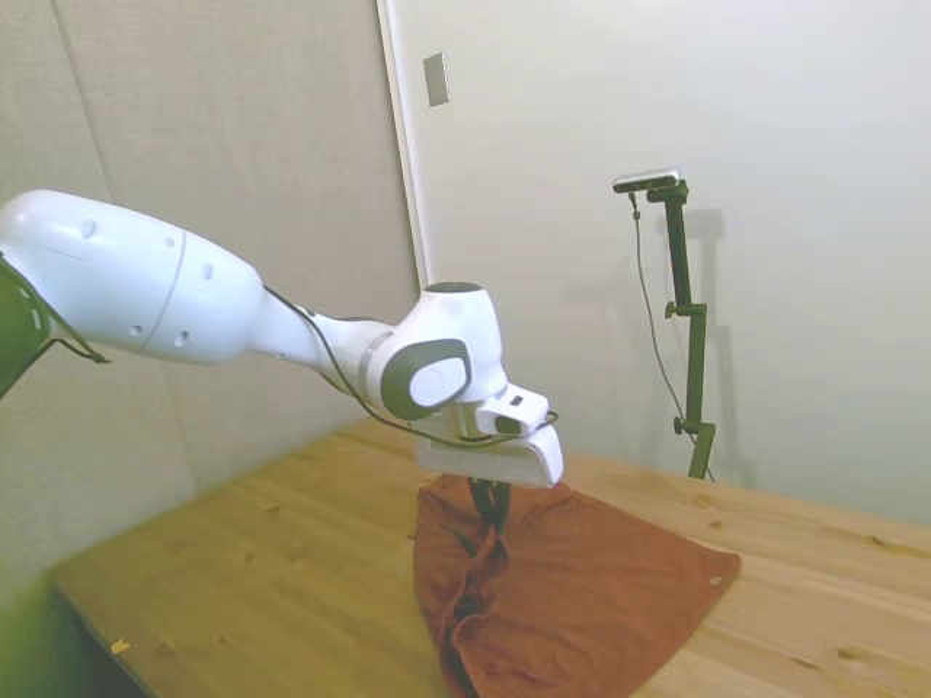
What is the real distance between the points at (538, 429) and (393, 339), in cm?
20.3
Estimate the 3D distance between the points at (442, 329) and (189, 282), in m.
0.260
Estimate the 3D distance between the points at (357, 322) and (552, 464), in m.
0.284
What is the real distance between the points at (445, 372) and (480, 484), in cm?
21.1
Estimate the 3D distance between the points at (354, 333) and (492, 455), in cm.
22.5
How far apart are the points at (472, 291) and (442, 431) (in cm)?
19.8
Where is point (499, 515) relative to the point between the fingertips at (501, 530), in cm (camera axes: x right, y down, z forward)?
-0.3, -2.7, -2.4
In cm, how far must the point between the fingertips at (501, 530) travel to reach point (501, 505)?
5.3
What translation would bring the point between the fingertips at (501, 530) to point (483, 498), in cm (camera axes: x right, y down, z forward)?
-2.4, -4.9, -2.3
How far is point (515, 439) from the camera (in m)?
0.676
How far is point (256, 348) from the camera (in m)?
0.600
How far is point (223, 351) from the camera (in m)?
0.489
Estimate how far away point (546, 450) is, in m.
0.667
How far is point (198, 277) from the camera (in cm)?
45.4
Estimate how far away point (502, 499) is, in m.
0.744
